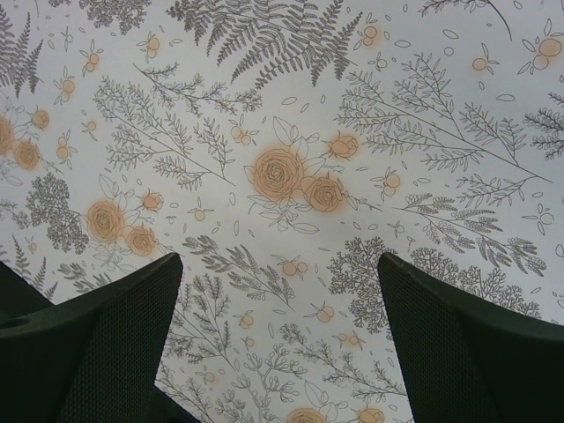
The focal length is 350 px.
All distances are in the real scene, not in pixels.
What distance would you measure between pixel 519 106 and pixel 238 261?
0.778 feet

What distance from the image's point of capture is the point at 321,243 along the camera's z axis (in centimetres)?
27.6

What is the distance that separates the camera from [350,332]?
0.915 feet

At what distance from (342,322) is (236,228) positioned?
0.12m

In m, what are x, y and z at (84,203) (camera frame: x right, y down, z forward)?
(-0.187, -0.012, 0.325)

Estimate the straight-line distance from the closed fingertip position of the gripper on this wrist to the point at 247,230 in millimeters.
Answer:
143

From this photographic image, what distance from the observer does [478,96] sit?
238mm

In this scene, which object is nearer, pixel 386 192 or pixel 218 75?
pixel 386 192

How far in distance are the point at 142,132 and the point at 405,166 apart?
0.729ft

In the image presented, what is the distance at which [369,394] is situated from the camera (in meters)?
0.28

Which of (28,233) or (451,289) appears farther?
(28,233)

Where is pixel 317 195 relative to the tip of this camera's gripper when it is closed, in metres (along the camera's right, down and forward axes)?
(0.029, -0.035, 0.123)

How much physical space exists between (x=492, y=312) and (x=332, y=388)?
0.24 meters

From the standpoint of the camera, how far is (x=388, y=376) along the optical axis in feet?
0.91

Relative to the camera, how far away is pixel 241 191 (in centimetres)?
28.7

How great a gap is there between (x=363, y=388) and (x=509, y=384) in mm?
246

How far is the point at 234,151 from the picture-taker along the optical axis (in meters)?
0.28

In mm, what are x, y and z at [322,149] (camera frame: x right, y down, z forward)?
(31, -51, 268)

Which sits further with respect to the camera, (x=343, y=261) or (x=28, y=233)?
(x=28, y=233)

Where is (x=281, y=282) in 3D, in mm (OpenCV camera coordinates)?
(-1, 56, 288)

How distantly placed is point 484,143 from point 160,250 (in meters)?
0.27

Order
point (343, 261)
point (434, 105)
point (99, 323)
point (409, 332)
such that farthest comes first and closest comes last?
point (343, 261), point (434, 105), point (409, 332), point (99, 323)

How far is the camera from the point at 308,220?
277mm

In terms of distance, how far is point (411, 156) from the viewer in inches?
9.97

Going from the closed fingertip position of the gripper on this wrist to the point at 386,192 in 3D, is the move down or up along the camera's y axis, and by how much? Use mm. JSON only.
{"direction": "up", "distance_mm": 36}

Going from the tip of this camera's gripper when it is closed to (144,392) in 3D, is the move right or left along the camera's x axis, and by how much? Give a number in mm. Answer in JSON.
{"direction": "left", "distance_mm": 43}

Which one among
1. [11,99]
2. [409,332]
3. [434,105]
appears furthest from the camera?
[11,99]
